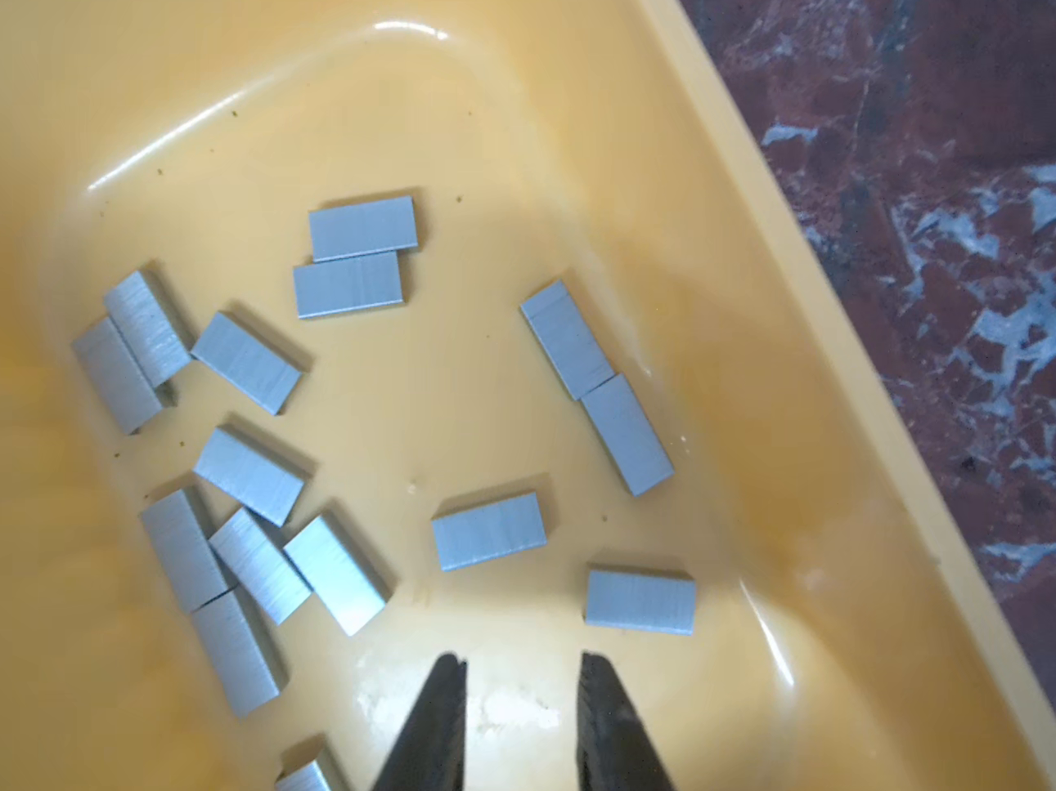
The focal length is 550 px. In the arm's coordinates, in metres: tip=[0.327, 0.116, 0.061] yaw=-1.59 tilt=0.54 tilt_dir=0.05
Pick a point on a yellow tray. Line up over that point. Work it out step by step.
Yellow tray: pixel (729, 125)
Where the gripper would land: (517, 588)
Offset right in the image ≈ 0.034 m
Offset up in the image ≈ 0.083 m
Image right, in the arm's axes = (cos(yaw), sin(yaw)) = (cos(-1.59), sin(-1.59)) = (-0.019, -1.000)
Image up, in the arm's axes = (-sin(yaw), cos(yaw)) = (1.000, -0.019)
Move = offset right × image right + offset up × image up = 0.034 × (-0.019, -1.000) + 0.083 × (1.000, -0.019) = (0.082, -0.036) m
New position = tip + move = (0.327, 0.116) + (0.082, -0.036) = (0.409, 0.080) m
Length of the move = √(0.082² + (-0.036)²) = 0.090 m
Already lined up (within 0.02 m)? 0.090 ≥ 0.02, so no
